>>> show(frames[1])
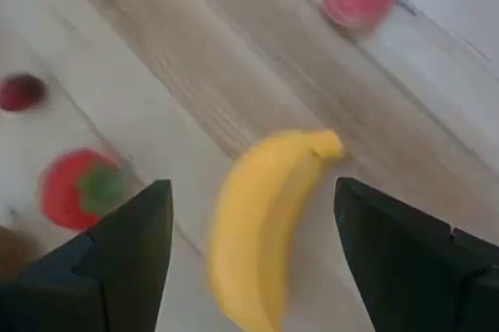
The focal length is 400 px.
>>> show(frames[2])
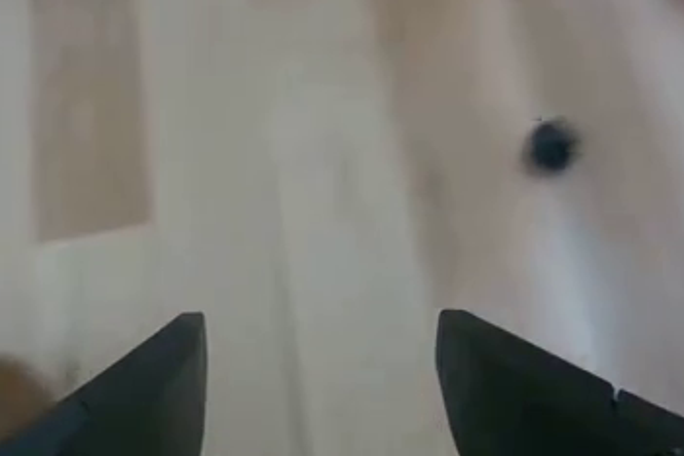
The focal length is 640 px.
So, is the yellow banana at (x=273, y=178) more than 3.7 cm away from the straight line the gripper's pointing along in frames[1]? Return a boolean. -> False
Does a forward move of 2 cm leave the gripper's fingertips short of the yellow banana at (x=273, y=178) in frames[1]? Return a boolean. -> True
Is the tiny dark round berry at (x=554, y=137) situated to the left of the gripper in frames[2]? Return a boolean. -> False
